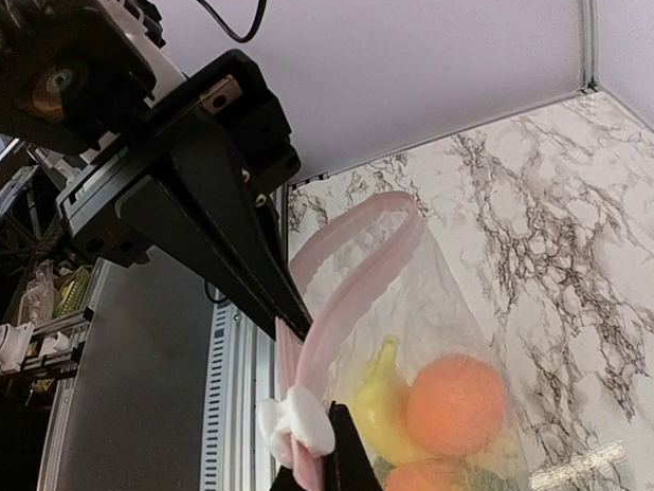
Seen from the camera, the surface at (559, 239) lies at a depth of 427 mm.
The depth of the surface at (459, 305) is 434 mm.
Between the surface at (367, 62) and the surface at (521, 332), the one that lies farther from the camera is the surface at (367, 62).
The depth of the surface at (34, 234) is 2755 mm.
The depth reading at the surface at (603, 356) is 316 mm.
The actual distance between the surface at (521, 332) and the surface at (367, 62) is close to 506 mm.
